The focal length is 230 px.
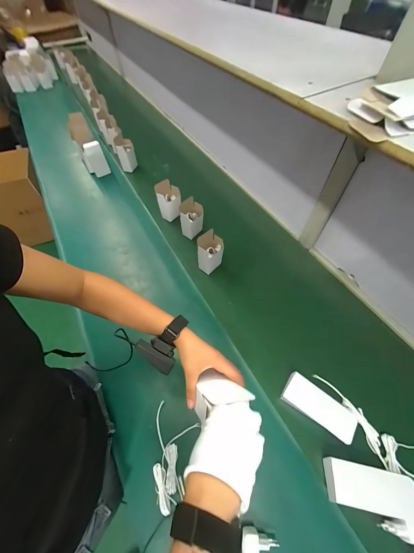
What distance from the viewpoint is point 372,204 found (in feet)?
1.89

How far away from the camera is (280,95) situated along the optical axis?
415 mm

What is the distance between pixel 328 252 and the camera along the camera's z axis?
753 mm

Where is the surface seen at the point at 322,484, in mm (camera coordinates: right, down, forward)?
(228, 409, 447)

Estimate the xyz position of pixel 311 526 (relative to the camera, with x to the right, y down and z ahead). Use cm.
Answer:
(19.3, 45.9, 41.8)

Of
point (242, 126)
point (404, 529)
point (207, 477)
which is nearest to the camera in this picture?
point (207, 477)

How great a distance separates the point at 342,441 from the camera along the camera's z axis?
449 mm

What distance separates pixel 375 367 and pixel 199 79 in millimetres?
1180

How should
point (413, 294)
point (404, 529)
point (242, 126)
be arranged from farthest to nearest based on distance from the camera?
point (242, 126) > point (413, 294) > point (404, 529)

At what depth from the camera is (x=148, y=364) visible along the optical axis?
56.0 cm

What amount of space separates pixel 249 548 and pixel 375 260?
71.3 centimetres

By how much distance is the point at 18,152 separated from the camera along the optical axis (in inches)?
81.95

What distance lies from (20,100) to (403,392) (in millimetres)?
2831

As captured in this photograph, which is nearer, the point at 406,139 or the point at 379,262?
the point at 406,139

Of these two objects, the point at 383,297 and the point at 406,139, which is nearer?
the point at 406,139

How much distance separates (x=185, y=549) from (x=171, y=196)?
837 millimetres

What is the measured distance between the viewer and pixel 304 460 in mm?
460

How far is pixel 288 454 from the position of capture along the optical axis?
0.47 metres

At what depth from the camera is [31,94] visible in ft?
5.82

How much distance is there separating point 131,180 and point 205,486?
1163mm

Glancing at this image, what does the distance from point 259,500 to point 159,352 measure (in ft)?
1.18

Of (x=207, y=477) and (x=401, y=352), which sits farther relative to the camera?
(x=401, y=352)

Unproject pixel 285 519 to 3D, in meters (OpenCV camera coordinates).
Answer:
(0.145, 0.447, 0.419)
